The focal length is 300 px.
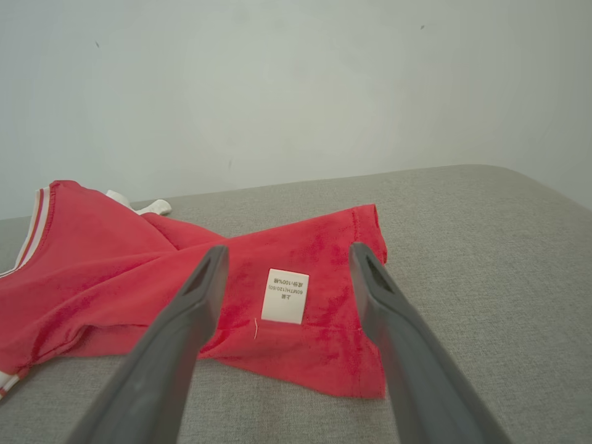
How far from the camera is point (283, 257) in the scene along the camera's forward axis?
0.21 m

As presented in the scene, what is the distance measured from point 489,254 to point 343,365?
0.18 m

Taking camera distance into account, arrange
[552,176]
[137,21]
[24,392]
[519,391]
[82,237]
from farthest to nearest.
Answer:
1. [552,176]
2. [137,21]
3. [82,237]
4. [24,392]
5. [519,391]

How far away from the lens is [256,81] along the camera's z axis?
22.93 inches

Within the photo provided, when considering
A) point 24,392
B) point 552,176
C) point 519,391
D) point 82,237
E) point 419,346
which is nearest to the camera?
point 419,346

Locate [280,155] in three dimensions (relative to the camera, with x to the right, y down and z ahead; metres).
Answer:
(-0.030, -0.137, 0.638)

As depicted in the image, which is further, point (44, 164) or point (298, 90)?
point (44, 164)

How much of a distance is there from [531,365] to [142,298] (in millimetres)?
256

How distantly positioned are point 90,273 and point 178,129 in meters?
0.45

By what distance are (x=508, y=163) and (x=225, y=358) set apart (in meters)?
0.70

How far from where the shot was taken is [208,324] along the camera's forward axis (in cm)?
8.6

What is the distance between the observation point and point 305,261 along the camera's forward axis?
20.5 centimetres

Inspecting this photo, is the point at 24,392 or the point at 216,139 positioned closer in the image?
the point at 24,392

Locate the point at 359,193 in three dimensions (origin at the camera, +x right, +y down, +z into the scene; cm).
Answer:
(8.7, -3.8, 41.4)

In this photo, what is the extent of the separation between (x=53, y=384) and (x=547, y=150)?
85.2 centimetres

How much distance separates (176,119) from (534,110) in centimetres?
70.2

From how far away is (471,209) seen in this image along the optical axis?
1.115 feet

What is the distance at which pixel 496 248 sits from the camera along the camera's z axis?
273 mm

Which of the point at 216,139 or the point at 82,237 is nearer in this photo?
the point at 82,237

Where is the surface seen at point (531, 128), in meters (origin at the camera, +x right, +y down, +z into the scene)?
(0.474, -0.189, 0.603)

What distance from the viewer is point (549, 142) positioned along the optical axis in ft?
2.00

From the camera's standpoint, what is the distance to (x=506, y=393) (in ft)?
0.54

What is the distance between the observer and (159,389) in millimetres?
60
